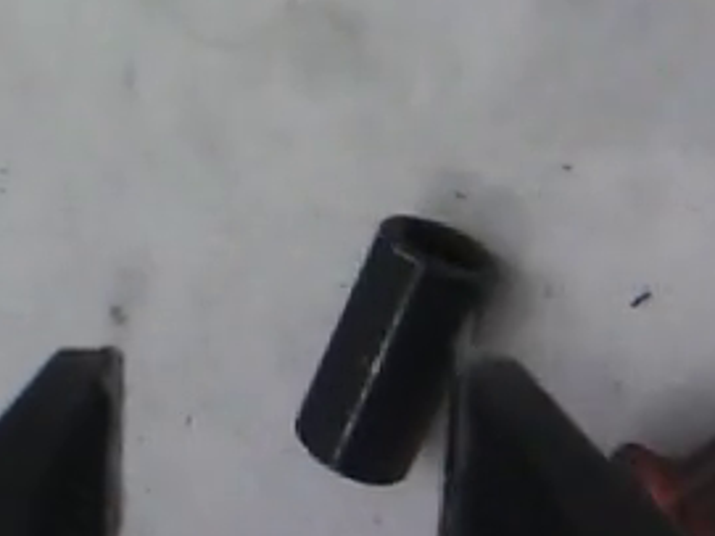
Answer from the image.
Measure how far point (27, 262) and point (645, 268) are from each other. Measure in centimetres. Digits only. 11.7
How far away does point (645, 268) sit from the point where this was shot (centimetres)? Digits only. 18.6
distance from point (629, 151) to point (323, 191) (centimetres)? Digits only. 5.0
